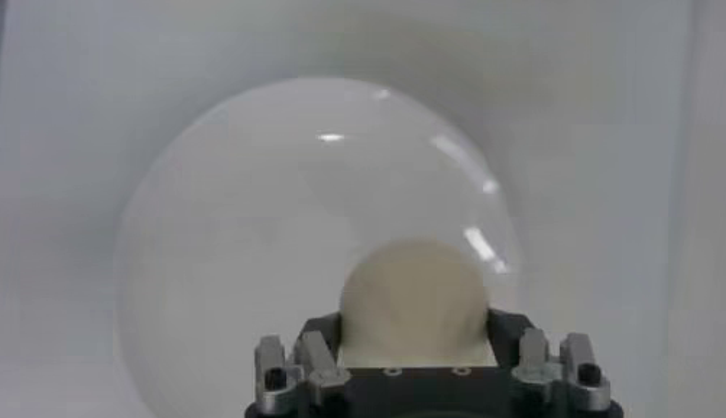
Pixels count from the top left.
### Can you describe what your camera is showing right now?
My gripper is around a rounded, cream-coloured object over a shiny white round dish on a pale surface.

### Along the viewing direction, how far away is pixel (498, 240) in millimeters? Answer in JSON.
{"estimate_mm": 409}

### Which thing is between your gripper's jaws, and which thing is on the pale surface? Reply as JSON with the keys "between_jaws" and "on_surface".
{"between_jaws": "rounded cream-coloured object", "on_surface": "white round dish"}

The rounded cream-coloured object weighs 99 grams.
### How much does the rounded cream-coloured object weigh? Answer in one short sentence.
It weighs 99 grams.

### Report the depth value at the white plate at (216, 230). I need it in millimeters. Answer in JSON.
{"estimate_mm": 369}

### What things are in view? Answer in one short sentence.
I can see a white round dish, a rounded cream-coloured object, my gripper and a pale surface.

